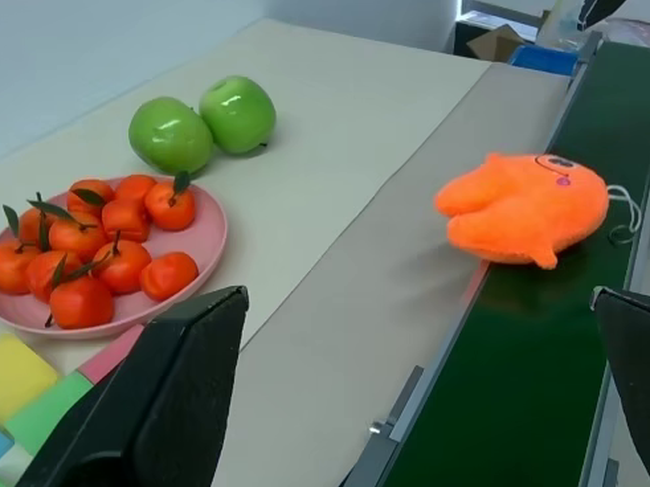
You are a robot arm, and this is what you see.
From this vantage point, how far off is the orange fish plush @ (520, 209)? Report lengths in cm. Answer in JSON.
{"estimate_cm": 30.8}
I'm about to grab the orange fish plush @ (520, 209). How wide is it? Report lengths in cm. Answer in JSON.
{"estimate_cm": 10.2}
